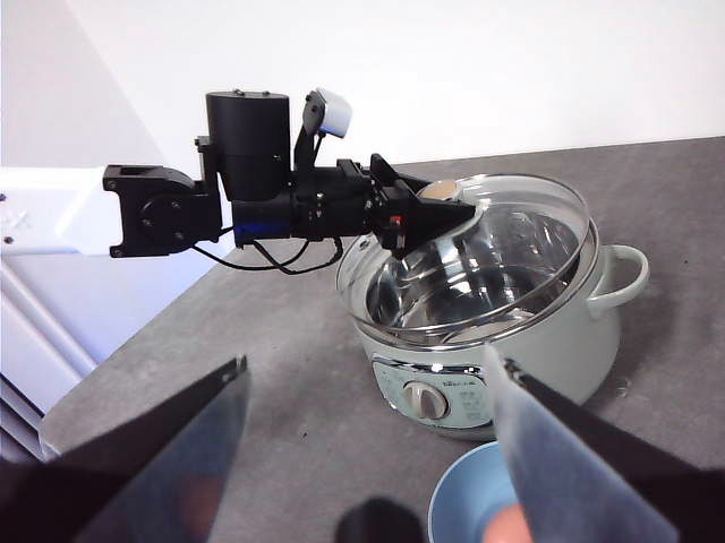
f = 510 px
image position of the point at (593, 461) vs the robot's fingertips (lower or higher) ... lower
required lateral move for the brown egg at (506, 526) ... right
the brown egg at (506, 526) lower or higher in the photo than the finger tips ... lower
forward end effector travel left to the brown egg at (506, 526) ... 0.161 m
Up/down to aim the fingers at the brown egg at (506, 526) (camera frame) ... down
